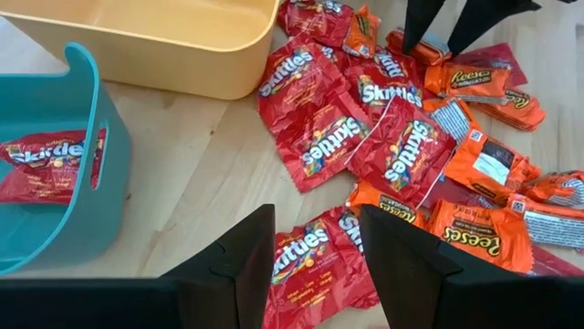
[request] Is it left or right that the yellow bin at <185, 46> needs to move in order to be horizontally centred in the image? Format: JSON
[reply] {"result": "right"}
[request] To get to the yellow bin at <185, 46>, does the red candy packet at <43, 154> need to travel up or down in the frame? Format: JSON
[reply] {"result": "up"}
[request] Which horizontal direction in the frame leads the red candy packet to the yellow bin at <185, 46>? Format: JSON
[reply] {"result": "right"}
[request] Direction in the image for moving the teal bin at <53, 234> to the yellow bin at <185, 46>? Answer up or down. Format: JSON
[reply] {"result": "up"}
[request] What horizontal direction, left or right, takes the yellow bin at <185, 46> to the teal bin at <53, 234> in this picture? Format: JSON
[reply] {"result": "left"}
